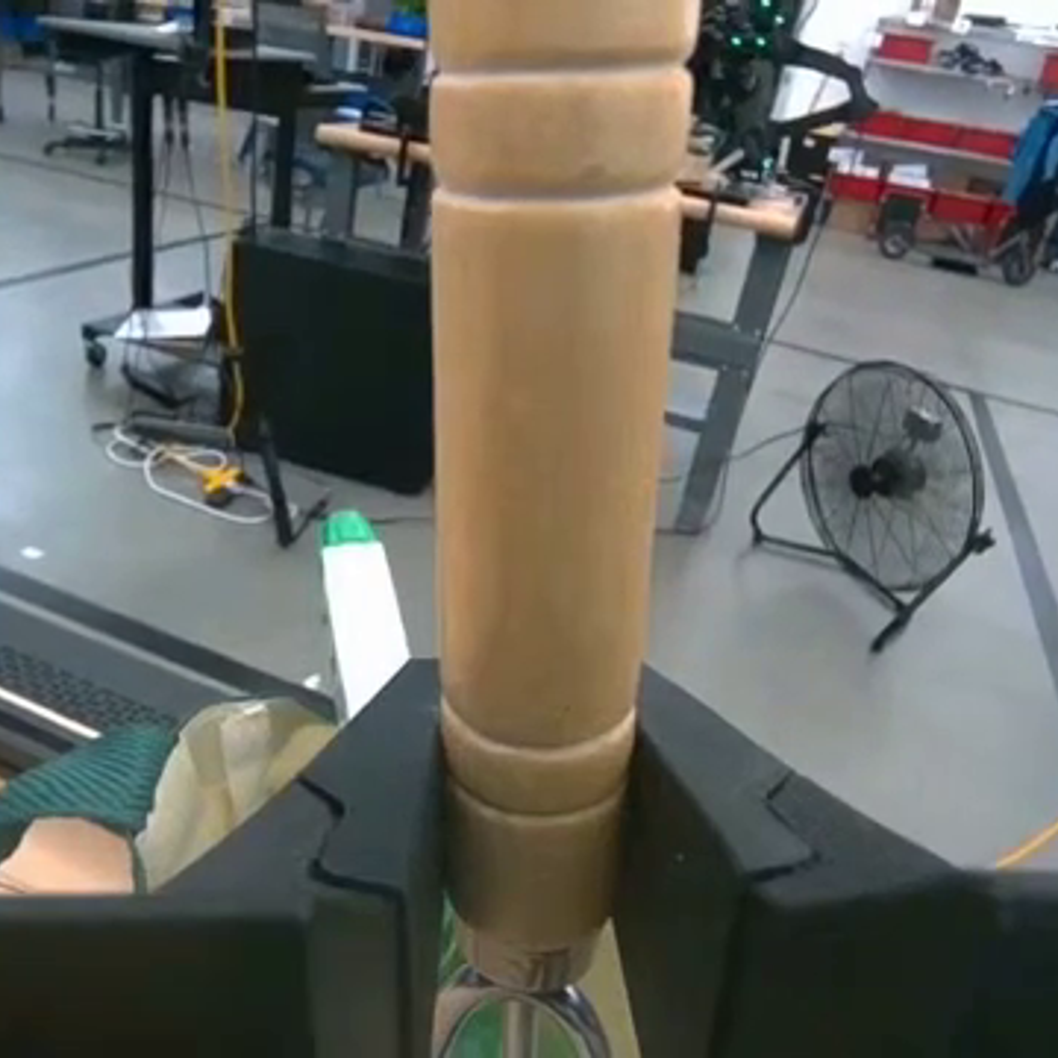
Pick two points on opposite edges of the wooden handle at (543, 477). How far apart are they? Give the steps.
True size ≈ 1.7 cm
Edge pixels: (439, 477), (653, 477)
Size in the image = 653 − 439 = 214 px
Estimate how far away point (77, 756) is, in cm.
18.6
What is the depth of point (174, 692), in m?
0.676
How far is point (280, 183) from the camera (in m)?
2.785
